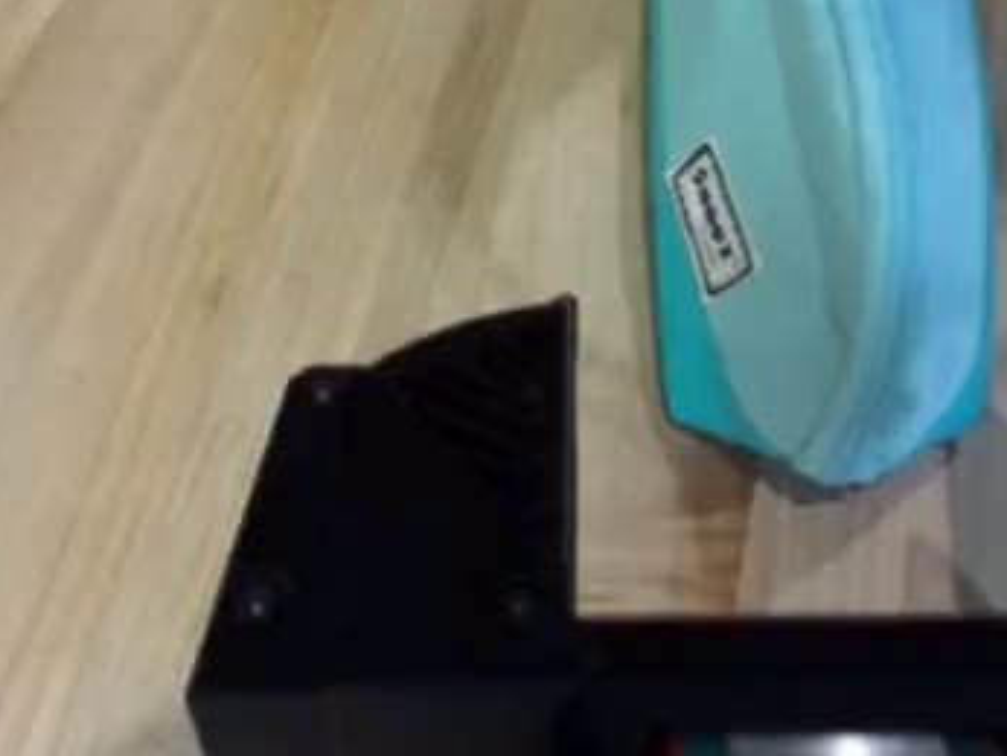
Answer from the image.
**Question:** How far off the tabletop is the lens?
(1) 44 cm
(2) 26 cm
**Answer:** 2

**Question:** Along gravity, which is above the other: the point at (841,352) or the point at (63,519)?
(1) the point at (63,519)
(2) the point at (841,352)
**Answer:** 2

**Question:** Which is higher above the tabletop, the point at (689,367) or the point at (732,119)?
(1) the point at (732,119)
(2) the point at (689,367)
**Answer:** 1

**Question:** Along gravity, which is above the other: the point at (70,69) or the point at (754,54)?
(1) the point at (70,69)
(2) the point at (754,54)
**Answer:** 2

